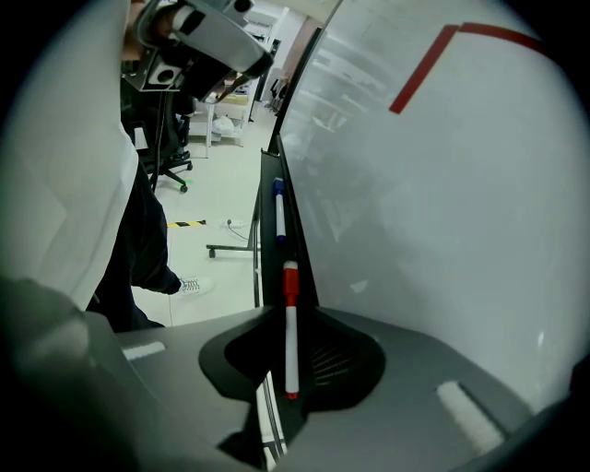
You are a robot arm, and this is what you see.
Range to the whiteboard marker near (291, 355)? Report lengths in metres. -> 0.094 metres
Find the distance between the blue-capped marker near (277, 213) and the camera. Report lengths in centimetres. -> 16.8 centimetres
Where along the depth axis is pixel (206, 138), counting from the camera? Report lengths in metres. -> 1.134 metres
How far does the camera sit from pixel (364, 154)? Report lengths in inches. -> 3.1 inches
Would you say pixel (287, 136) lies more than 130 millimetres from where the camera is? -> yes
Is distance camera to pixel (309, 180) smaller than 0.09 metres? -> no
